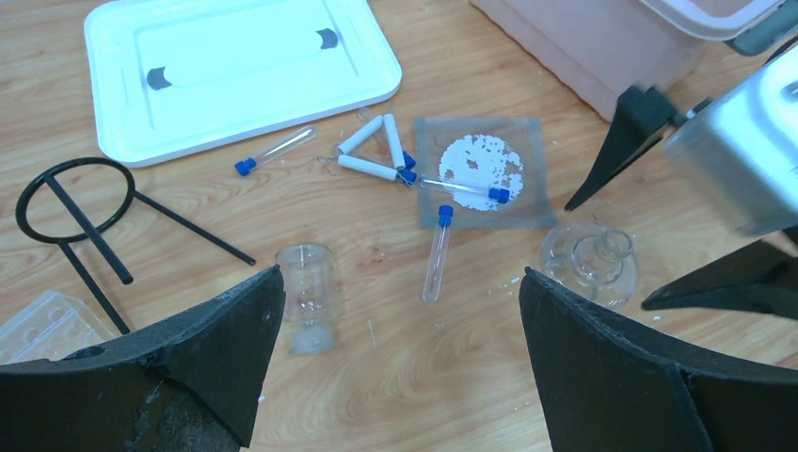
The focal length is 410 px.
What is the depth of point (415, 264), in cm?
35.6
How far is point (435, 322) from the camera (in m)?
0.336
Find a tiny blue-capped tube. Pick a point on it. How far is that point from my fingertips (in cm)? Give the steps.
Where the fingertips would meet: pixel (402, 277), depth ~ 14.9 cm
Tiny blue-capped tube: pixel (433, 282), depth ~ 34.8 cm
Ahead = object depth - fingertip depth = 34.8 - 14.9 = 19.9 cm
Right of the fingertips ~ 2.4 cm
Down from the fingertips ~ 2.7 cm
Total distance = sqrt(ahead**2 + right**2 + down**2) = sqrt(19.9**2 + 2.4**2 + 2.7**2) = 20.2 cm
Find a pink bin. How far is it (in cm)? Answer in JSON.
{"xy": [611, 44], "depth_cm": 36.4}
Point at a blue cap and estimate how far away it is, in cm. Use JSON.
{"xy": [497, 193], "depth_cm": 37.6}
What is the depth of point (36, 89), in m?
0.407
